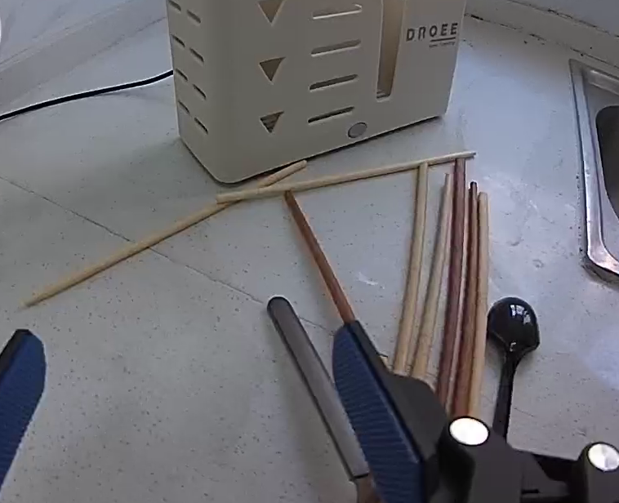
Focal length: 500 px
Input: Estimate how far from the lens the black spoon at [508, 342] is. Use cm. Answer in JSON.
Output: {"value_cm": 24.3}
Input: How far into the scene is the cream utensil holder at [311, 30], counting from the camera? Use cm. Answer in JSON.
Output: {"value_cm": 27.3}
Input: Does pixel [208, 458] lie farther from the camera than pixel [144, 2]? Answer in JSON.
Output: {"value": false}
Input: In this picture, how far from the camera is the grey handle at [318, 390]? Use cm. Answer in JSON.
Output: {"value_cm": 22.4}
